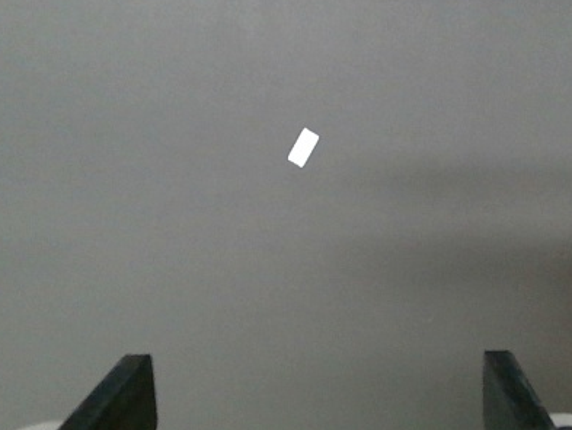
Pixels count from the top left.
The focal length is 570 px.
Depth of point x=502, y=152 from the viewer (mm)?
542
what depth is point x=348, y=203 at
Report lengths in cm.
57.8
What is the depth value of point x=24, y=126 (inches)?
23.1
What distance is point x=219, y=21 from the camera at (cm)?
53.3
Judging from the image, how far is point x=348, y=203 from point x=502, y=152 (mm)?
164
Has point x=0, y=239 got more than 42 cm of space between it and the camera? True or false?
true
